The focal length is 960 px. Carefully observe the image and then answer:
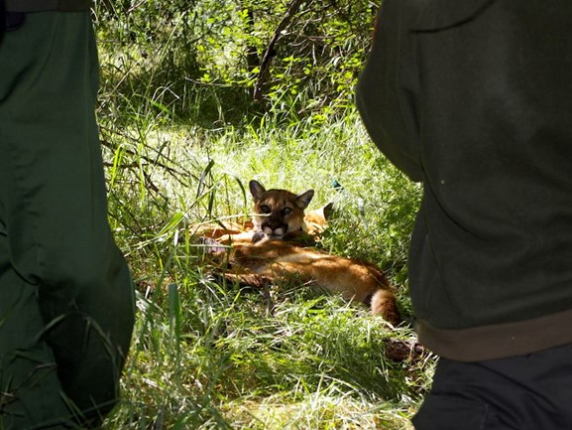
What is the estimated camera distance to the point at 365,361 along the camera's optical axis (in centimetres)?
414

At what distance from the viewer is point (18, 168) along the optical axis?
243 centimetres

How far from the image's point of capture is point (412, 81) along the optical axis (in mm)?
2130

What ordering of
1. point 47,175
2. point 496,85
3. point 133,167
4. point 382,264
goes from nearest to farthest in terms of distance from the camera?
point 496,85 < point 47,175 < point 133,167 < point 382,264

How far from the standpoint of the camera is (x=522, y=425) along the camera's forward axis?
2023 millimetres

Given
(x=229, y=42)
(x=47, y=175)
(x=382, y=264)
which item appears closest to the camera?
(x=47, y=175)

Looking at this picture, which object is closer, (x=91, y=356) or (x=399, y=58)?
(x=399, y=58)

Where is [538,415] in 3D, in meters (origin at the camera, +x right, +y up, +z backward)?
(0.53, -0.42, -2.03)

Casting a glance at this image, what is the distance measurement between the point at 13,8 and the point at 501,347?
144 centimetres

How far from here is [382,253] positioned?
5936mm

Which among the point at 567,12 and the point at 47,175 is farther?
the point at 47,175

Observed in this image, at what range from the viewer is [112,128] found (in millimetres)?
5118

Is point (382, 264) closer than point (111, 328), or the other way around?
point (111, 328)

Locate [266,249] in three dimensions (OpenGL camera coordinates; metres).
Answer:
(-0.12, -0.22, -6.02)

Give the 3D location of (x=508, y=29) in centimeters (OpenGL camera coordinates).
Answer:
(47, 39, -202)

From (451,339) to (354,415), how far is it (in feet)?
4.76

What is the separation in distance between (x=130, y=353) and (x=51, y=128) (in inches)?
48.5

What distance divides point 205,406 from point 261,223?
391 centimetres

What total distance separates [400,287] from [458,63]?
3542 mm

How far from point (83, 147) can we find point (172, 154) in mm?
3870

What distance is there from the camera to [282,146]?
765 cm

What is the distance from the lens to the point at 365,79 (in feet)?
7.54

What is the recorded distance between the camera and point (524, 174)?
6.66ft
